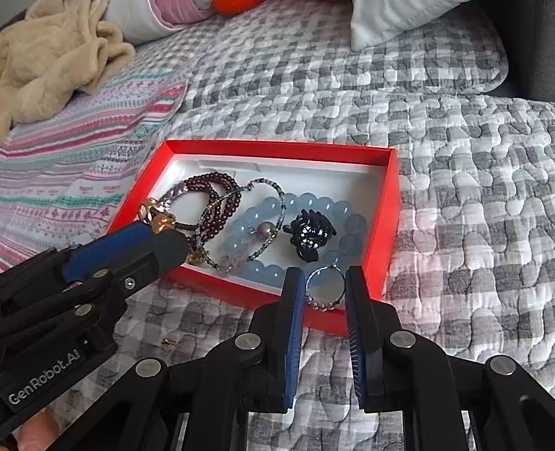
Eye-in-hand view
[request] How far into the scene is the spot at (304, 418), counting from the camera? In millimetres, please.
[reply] roughly 159 millimetres
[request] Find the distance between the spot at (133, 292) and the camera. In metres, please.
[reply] roughly 0.134 metres
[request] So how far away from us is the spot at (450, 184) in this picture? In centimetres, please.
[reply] roughly 20.3 centimetres
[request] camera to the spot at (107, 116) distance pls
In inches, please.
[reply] roughly 22.2 inches
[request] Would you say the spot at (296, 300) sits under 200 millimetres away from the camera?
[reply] yes
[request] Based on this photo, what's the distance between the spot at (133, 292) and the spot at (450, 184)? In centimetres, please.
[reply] roughly 20.5 centimetres
